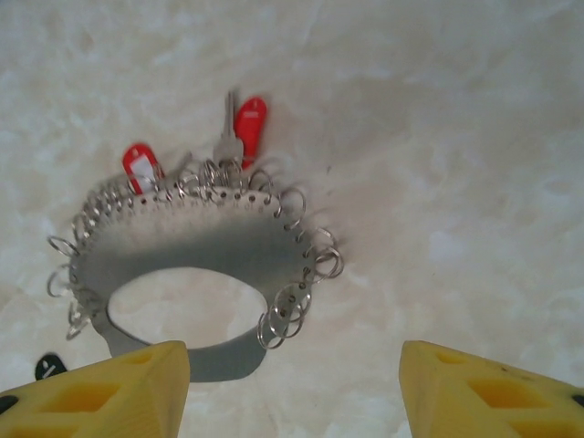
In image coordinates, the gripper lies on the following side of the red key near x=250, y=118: right.
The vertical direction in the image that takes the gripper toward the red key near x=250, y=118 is up.
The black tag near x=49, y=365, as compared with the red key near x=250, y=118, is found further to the left in the image.
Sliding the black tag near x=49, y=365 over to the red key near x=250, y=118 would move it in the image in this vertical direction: up.
